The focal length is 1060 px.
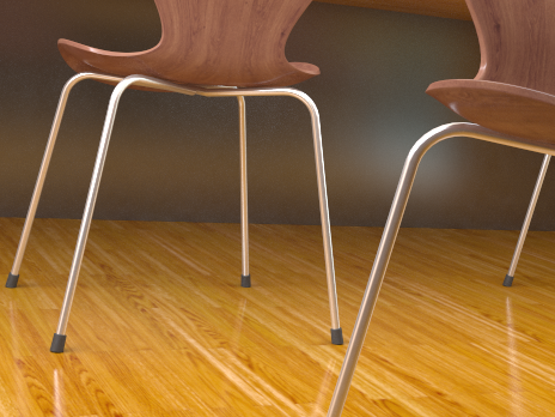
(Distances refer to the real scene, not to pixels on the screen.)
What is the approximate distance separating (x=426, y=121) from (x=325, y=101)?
0.99 feet

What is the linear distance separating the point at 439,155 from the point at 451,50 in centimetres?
28

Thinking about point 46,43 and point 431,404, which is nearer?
point 431,404

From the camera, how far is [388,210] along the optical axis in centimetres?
276

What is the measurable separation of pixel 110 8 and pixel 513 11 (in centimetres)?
159

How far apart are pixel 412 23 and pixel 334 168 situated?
0.43 m

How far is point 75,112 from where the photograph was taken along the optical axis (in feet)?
7.86

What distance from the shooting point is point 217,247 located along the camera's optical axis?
226 centimetres

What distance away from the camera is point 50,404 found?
121 centimetres

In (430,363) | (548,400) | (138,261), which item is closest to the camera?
(548,400)

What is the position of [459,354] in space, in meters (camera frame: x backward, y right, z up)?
(-1.58, 0.27, -0.21)

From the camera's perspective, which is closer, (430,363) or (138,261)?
(430,363)

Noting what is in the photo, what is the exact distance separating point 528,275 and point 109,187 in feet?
3.15

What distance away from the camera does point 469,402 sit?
1.36 metres

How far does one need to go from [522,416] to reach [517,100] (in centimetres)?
69

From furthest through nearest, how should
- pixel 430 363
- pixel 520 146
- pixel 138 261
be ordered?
pixel 138 261, pixel 430 363, pixel 520 146

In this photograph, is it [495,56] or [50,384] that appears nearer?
[495,56]

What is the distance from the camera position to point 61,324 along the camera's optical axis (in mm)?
1406

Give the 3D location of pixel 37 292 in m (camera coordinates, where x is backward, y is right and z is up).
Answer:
(-1.71, -0.38, -0.13)

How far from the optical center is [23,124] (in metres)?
2.36

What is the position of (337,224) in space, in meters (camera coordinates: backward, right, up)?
(-2.71, 0.15, -0.04)

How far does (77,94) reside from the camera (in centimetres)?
239

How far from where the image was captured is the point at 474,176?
2852 mm
